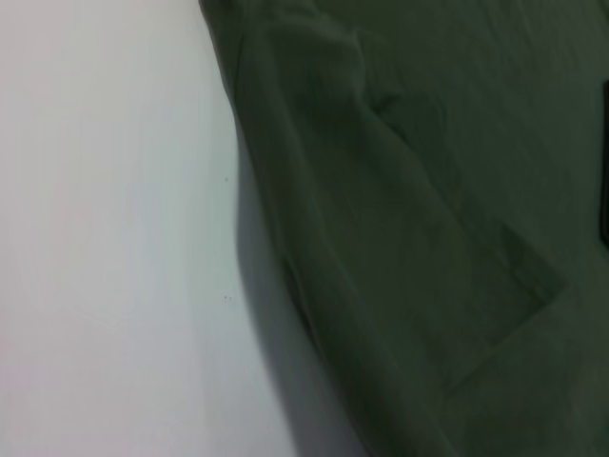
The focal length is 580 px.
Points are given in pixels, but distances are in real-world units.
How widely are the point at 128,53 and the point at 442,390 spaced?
0.177 metres

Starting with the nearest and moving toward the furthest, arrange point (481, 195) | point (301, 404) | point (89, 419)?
point (89, 419) < point (301, 404) < point (481, 195)

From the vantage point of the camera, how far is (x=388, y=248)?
24.7cm

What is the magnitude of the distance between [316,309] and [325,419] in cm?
3.8

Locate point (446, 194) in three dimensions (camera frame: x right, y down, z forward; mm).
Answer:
(73, -19, 287)

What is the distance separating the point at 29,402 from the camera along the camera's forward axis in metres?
0.152

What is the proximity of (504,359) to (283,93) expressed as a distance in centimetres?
15.4

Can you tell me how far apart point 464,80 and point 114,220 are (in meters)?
0.236

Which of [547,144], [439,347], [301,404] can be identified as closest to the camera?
[301,404]

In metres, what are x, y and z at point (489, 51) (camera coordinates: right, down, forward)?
(0.122, -0.115, 0.372)

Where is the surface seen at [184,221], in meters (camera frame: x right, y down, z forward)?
(-0.039, -0.004, 0.198)

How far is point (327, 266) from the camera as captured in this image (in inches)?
8.46

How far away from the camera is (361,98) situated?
0.854 ft

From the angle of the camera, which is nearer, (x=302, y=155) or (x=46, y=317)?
(x=46, y=317)

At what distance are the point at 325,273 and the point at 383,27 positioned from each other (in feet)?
0.533

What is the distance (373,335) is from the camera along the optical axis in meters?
0.214

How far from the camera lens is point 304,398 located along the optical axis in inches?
7.88

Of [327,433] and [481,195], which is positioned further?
[481,195]

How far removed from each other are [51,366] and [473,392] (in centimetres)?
16.7

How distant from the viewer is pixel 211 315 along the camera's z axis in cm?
19.1

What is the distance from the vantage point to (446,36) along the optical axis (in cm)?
34.8

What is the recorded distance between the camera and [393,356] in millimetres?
222

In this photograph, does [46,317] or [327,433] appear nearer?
[46,317]
